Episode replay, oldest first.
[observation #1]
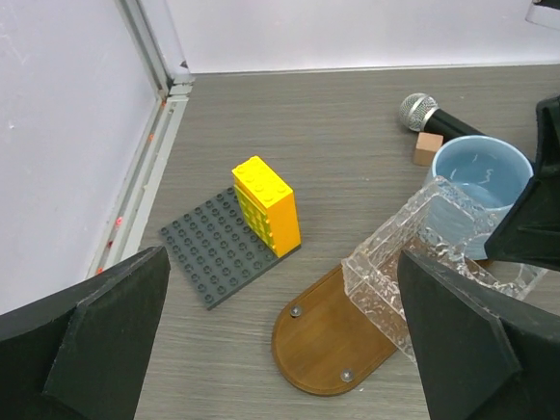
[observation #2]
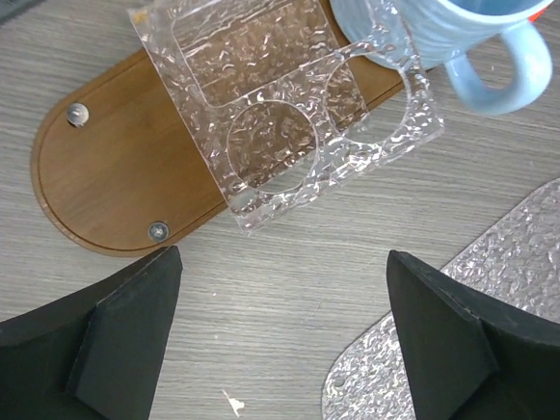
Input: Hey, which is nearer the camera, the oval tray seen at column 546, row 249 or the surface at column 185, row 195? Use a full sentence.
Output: The oval tray seen at column 546, row 249 and the surface at column 185, row 195 differ in depth, and the closer of them is the surface at column 185, row 195.
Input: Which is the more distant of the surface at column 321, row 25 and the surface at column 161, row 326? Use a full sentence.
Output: Of the surface at column 321, row 25 and the surface at column 161, row 326, the one sitting further away is the surface at column 321, row 25.
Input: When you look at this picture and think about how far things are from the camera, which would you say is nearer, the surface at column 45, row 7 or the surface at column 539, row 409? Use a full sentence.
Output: When the surface at column 45, row 7 and the surface at column 539, row 409 are compared by distance to the camera, the closer is the surface at column 539, row 409.
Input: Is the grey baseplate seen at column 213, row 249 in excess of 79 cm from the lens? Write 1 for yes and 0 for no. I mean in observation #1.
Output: 0
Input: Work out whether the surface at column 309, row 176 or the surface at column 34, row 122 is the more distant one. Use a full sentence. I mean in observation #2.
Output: As for the surface at column 309, row 176 and the surface at column 34, row 122, the farther away is the surface at column 34, row 122.
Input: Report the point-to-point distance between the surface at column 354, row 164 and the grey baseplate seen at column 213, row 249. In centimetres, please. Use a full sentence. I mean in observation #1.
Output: The distance of the surface at column 354, row 164 from the grey baseplate seen at column 213, row 249 is about 21.6 cm.
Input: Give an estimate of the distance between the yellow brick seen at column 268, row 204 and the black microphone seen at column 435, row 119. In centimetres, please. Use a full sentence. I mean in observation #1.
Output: The straight-line distance between the yellow brick seen at column 268, row 204 and the black microphone seen at column 435, row 119 is 27.1 cm.
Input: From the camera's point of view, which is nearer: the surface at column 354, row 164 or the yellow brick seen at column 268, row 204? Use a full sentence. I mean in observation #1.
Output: Out of the surface at column 354, row 164 and the yellow brick seen at column 268, row 204, closest to the camera is the yellow brick seen at column 268, row 204.
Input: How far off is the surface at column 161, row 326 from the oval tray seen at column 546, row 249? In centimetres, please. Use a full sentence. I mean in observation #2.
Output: The 3D distance between the oval tray seen at column 546, row 249 and the surface at column 161, row 326 comes to 31.0 cm.
